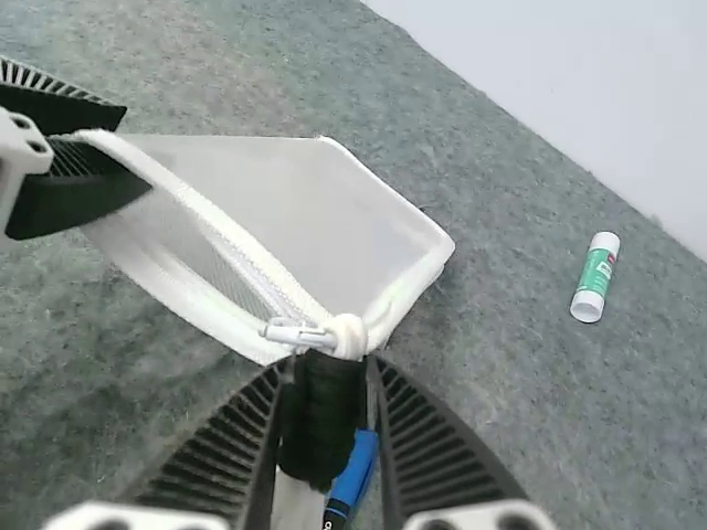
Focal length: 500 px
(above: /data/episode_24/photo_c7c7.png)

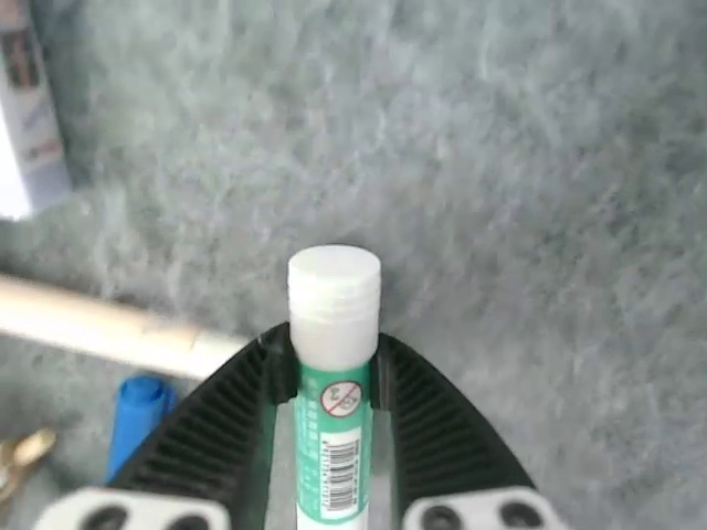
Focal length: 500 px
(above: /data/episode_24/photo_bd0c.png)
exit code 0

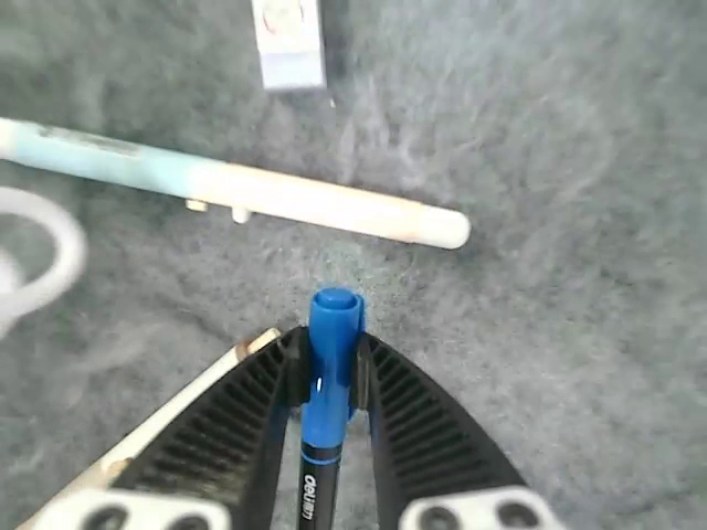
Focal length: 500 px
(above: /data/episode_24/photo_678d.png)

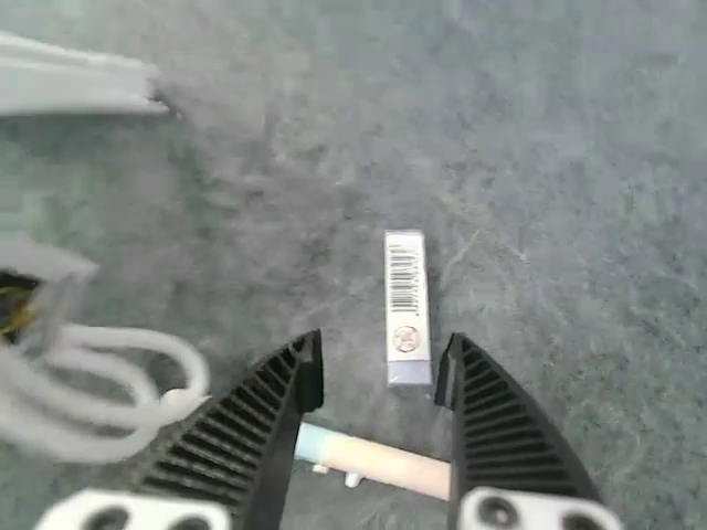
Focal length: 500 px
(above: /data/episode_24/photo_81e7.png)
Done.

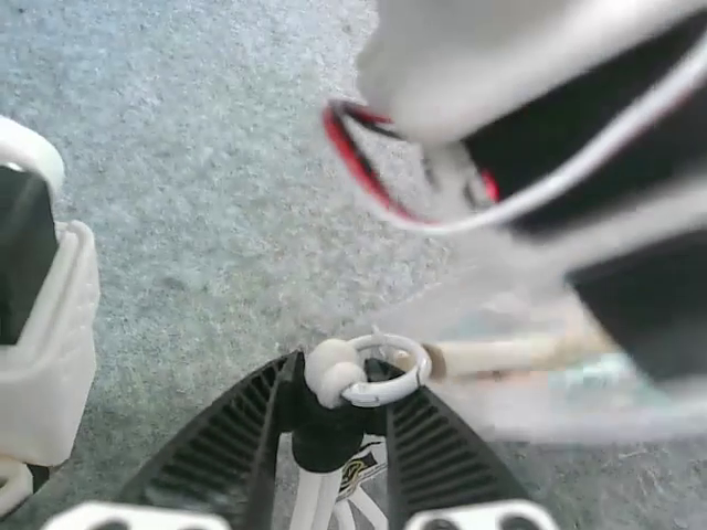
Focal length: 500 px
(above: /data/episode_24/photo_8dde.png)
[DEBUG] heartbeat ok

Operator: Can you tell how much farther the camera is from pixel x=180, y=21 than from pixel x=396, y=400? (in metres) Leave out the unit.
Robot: 0.268
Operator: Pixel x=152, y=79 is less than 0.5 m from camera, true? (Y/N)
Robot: Y.
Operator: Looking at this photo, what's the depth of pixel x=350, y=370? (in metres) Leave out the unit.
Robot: 0.113
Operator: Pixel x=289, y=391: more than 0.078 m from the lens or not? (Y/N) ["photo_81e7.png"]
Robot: Y.
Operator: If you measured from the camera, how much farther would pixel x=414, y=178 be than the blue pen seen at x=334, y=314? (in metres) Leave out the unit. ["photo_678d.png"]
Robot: 0.033
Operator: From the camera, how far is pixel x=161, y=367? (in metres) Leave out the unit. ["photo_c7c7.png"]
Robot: 0.281
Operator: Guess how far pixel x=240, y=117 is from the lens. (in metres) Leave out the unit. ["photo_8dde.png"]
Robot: 0.340
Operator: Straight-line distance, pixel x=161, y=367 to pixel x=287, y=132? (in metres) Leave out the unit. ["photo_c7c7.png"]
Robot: 0.275
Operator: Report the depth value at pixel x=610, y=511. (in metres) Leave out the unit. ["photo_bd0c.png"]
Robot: 0.157
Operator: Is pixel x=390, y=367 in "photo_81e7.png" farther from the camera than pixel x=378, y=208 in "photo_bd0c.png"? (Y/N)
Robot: Y.
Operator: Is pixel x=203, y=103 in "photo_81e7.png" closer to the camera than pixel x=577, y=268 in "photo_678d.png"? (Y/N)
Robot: N.
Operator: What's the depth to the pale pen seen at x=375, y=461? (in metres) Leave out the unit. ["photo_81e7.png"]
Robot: 0.182
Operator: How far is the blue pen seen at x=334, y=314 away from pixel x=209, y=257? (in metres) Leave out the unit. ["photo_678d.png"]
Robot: 0.061
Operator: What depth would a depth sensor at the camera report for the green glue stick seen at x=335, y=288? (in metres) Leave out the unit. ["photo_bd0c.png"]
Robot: 0.105
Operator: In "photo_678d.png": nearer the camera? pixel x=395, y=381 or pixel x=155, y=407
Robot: pixel x=395, y=381
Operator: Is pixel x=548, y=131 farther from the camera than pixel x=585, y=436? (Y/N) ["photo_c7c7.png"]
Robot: Y.
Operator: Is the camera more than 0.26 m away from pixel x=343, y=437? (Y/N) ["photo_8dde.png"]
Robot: N.
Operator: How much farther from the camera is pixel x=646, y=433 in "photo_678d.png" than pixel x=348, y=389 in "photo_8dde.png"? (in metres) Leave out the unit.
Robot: 0.066
